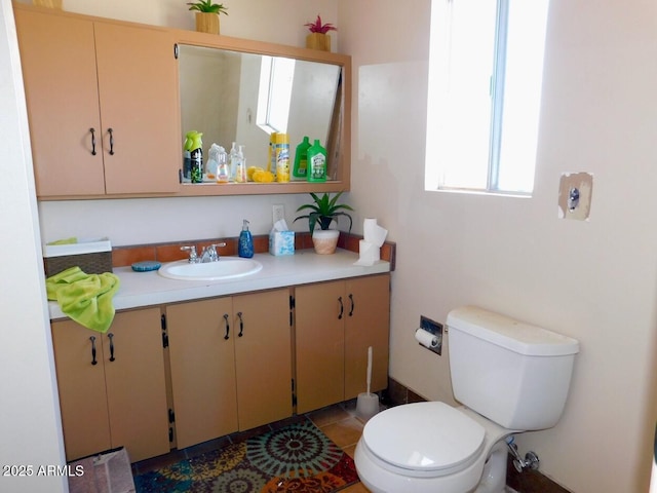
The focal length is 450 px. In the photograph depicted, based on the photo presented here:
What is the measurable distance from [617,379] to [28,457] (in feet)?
5.86

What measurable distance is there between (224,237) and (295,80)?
3.08 feet

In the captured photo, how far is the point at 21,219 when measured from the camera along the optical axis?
3.85 ft

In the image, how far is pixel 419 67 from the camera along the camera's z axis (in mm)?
2105

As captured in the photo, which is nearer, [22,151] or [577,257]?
[22,151]

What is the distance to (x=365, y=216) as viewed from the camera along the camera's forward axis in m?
2.57

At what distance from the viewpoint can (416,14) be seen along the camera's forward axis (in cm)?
210

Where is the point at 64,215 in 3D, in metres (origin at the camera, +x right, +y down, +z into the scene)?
(-1.22, -0.14, 2.07)

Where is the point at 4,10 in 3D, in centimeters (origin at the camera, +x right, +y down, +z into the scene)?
(-80, -58, 111)

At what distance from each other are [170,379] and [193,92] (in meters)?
1.32

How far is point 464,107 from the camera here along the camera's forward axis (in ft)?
6.66

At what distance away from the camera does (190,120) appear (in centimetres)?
216

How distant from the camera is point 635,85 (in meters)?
1.34

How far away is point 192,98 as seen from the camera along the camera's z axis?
2.15 meters

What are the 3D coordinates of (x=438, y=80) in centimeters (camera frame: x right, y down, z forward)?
(51, -77, 208)

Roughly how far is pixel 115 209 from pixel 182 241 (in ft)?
1.17

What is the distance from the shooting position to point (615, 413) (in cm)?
147

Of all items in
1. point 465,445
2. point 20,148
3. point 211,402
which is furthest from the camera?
point 211,402

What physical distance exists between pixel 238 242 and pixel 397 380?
1155 mm

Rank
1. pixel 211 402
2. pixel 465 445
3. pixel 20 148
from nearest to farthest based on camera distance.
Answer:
pixel 20 148 → pixel 465 445 → pixel 211 402

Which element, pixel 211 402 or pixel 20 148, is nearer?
pixel 20 148

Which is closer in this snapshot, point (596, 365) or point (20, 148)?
point (20, 148)

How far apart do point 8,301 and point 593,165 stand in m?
1.78
